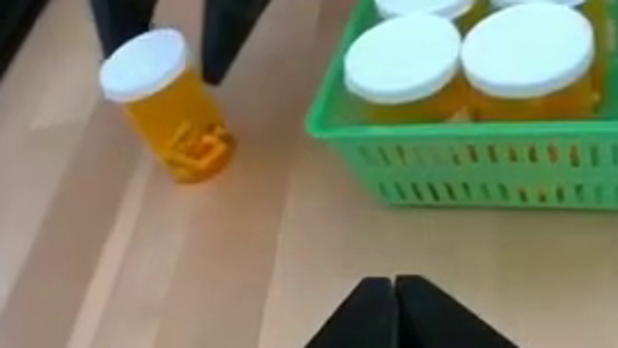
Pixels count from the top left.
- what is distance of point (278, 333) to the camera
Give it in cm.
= 29.3
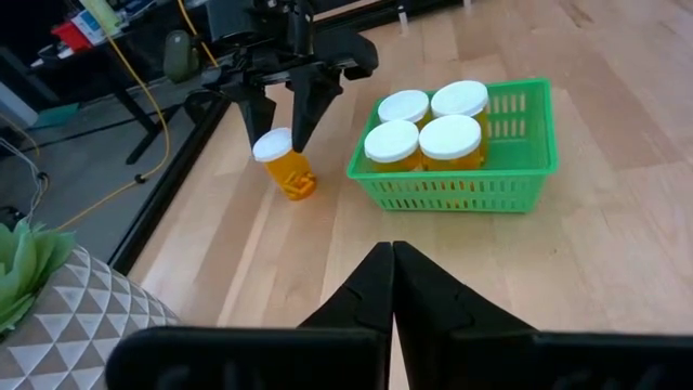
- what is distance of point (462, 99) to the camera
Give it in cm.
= 28.5
